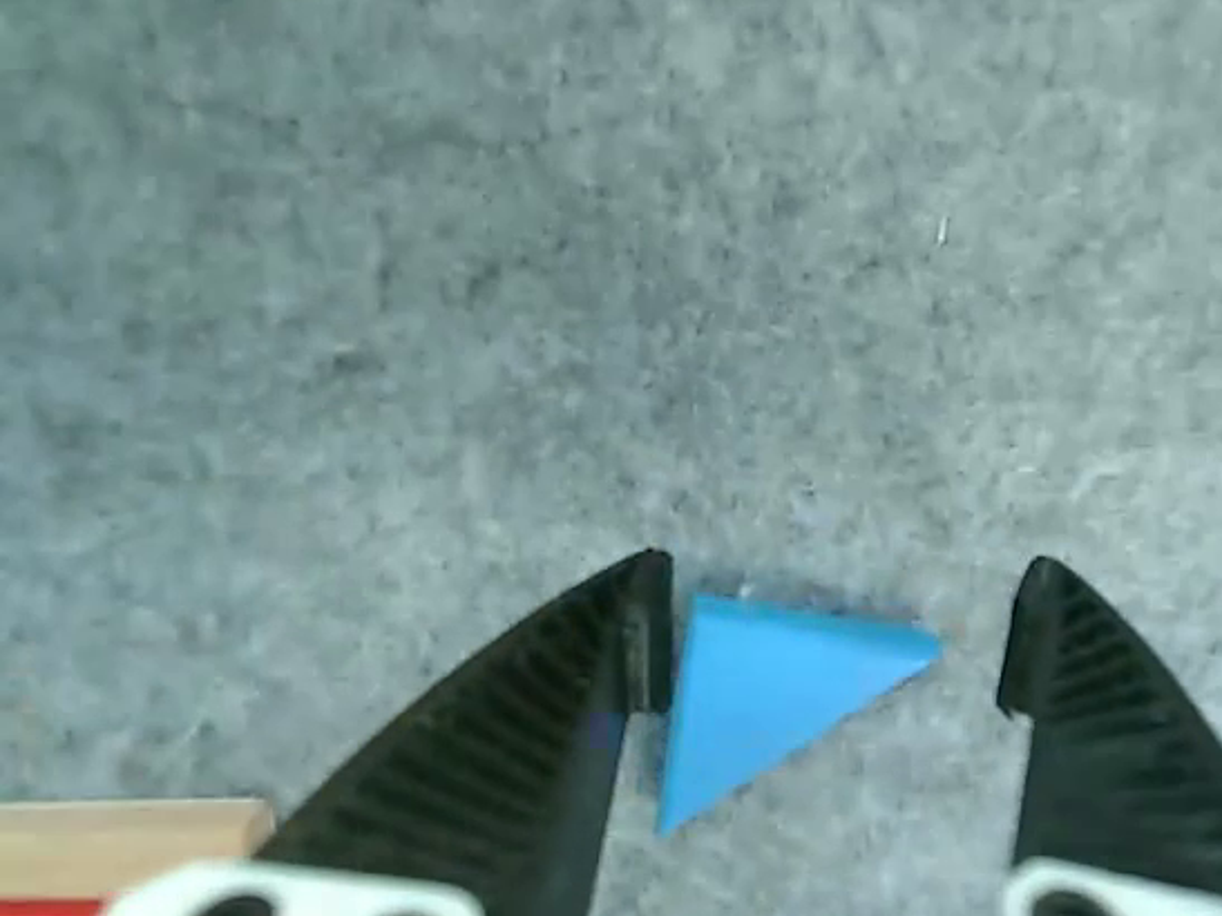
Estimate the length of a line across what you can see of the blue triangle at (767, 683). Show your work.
Actual size ≈ 2.4 cm
Edges: (709, 594), (806, 744)
Size in the image = sqrt((806 - 709)^2 + (744 - 594)^2) = 179 px
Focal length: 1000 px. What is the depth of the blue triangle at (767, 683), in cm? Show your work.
Distance = focal length * actual size / size in the image = 1000 * 2.4 / 179 = 13.4 cm
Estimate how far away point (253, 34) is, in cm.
13.4
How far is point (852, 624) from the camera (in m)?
0.138
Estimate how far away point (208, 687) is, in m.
0.147
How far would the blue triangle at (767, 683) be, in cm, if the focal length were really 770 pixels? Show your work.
Distance = focal length * actual size / size in the image = 770 * 2.4 / 179 = 10.3 cm
